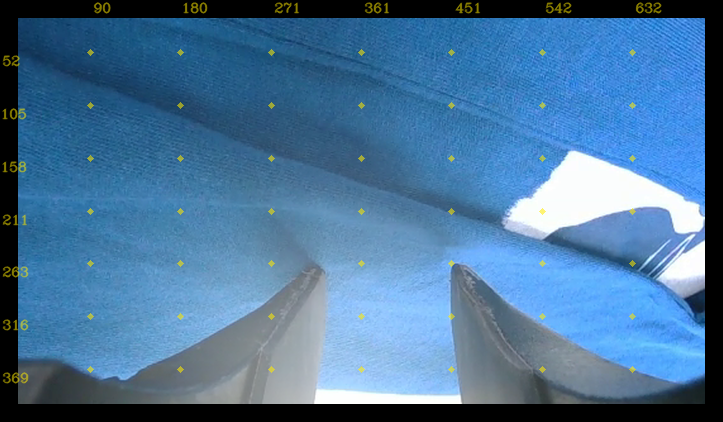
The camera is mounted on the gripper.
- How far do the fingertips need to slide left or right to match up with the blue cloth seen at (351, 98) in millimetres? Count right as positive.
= -8
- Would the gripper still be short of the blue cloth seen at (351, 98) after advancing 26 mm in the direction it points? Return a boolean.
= false
